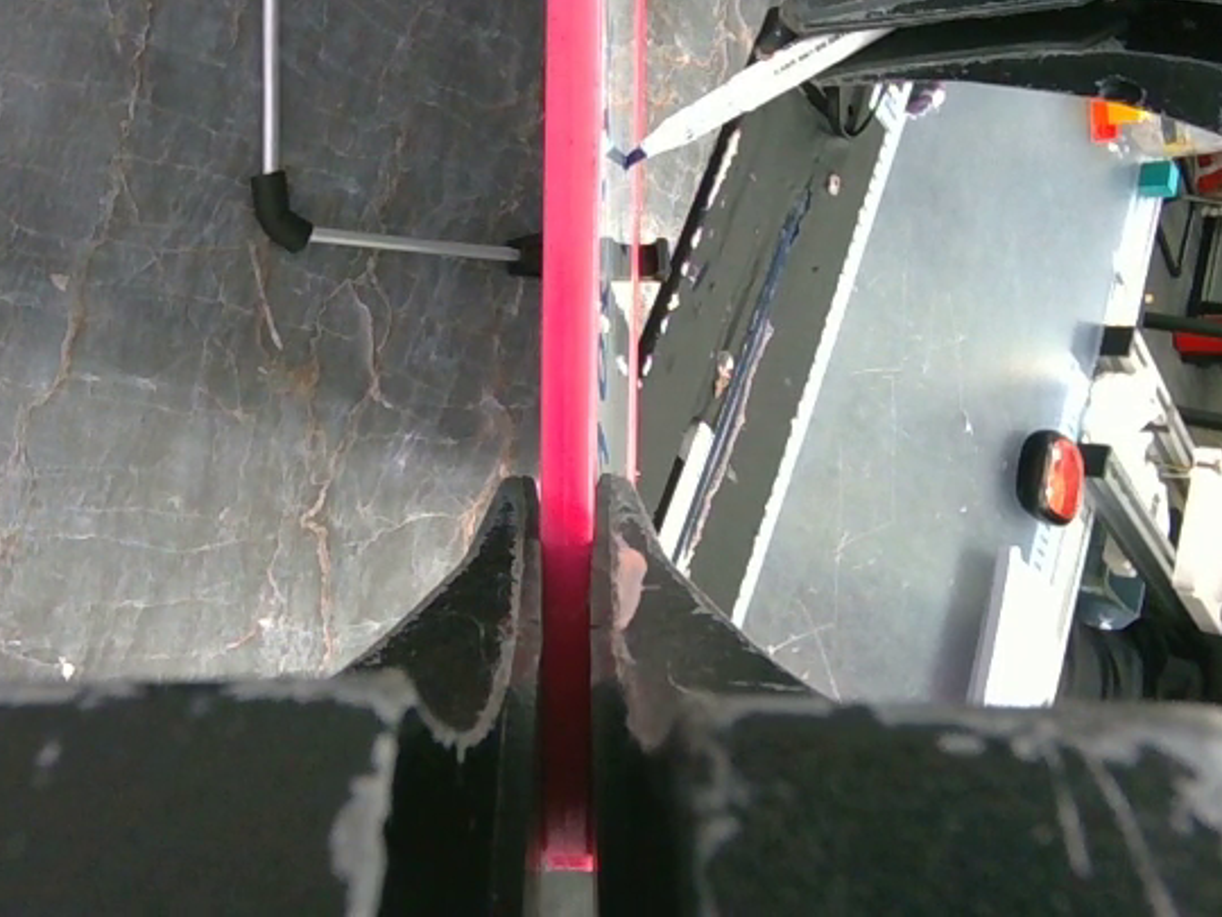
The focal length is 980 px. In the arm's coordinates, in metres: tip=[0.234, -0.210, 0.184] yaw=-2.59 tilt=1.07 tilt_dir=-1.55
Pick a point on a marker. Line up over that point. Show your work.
Marker: pixel (815, 55)
Going straight down, the gripper lands at: (152, 433)
Error right in the picture ≈ 0.118 m
Error up in the picture ≈ 0.098 m
Picture right, in the arm's axes = (cos(yaw), sin(yaw)) = (cos(-2.59), sin(-2.59)) = (-0.852, -0.524)
Picture up, in the arm's axes = (-sin(yaw), cos(yaw)) = (0.524, -0.852)
Move = error right · picture right + error up · picture up = 0.118 · (-0.852, -0.524) + 0.098 · (0.524, -0.852) = (-0.049, -0.145) m
New position = tip + move = (0.234, -0.210) + (-0.049, -0.145) = (0.185, -0.355) m
Length of the move = √((-0.049)² + (-0.145)²) = 0.153 m
Lined up before the move (within 0.02 m)? 0.153 ≥ 0.02, so no
